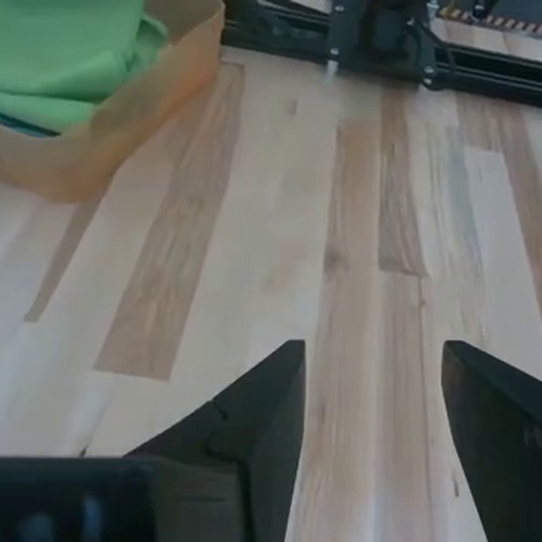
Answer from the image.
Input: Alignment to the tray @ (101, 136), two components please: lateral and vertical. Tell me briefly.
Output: Needs 7.0 in to the left and 1.0 in up to point at the tray @ (101, 136).
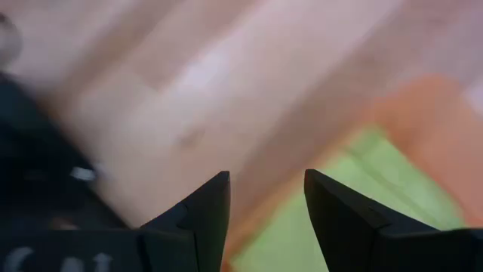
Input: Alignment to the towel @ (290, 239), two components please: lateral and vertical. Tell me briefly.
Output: Needs 1.3 in to the right and 4.4 in down to point at the towel @ (290, 239).
